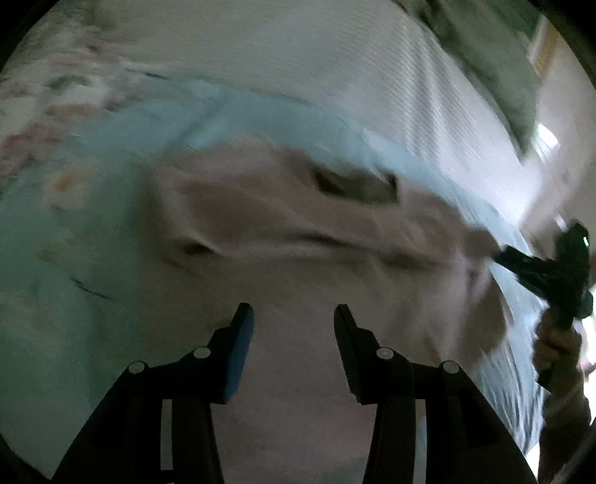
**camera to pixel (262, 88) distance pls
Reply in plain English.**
Close to 33.1cm.

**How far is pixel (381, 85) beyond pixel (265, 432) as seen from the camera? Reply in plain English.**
Close to 21.0cm.

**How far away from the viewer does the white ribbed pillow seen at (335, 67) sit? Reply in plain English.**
The camera is 29.5cm from the white ribbed pillow seen at (335, 67).

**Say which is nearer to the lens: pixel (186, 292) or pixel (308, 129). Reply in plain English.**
Pixel (186, 292), I think.

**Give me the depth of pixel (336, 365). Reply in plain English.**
Estimated at 13.4cm.

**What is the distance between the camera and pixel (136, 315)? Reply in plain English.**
About 10.8cm from the camera.

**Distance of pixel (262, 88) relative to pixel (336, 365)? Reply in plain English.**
41.7cm or so.

